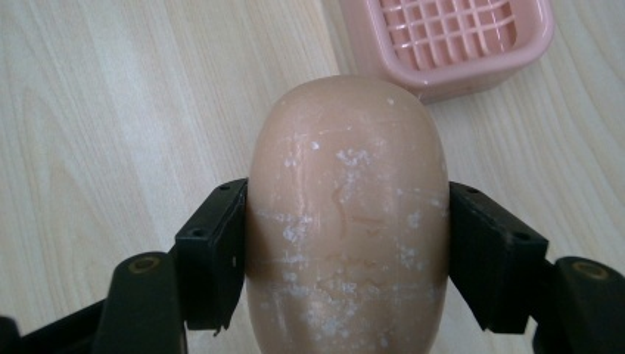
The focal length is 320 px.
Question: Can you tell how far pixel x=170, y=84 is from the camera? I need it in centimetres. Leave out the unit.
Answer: 16.7

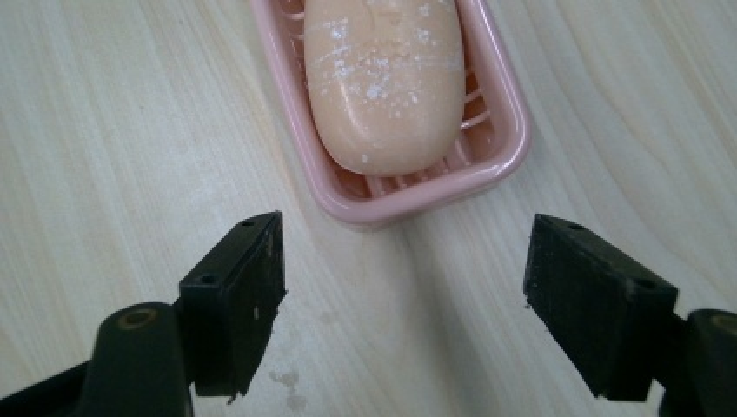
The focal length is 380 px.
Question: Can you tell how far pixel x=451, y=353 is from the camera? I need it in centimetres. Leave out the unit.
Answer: 16.3

